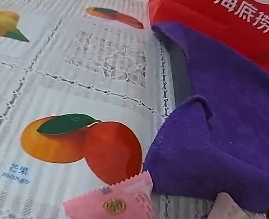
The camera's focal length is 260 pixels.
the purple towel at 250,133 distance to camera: 258 mm
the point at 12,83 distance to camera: 184 mm
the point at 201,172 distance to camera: 160 mm
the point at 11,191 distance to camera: 124 mm
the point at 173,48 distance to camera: 290 mm
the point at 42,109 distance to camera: 175 mm
